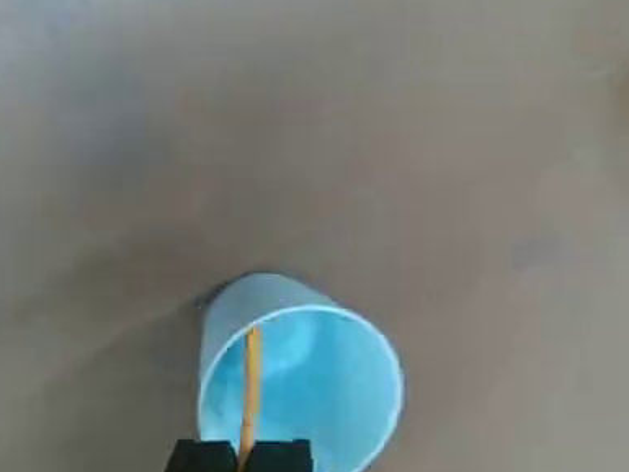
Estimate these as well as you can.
The blue cup at <329, 384> is how far from the camera, in inches? Answer in JSON.
Answer: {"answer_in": 11.2}
The surface at <289, 218> is how far from the camera, in inches? Answer in JSON.
Answer: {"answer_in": 11.6}
The surface at <252, 31> is how far from the camera, in inches? Answer in JSON.
Answer: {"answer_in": 10.5}
The surface at <523, 98> is how far from the camera, in inches? Answer in JSON.
Answer: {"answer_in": 12.3}
The surface at <517, 396> is how far from the camera, in inches? Answer in JSON.
Answer: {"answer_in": 14.5}
The surface at <507, 201> is how far from the camera, in inches? Answer in JSON.
Answer: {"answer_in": 12.9}
Which lies at a shorter distance from the camera: the surface at <239, 201> or the surface at <12, 93>? Answer in JSON.
Answer: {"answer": "surface at <12, 93>"}
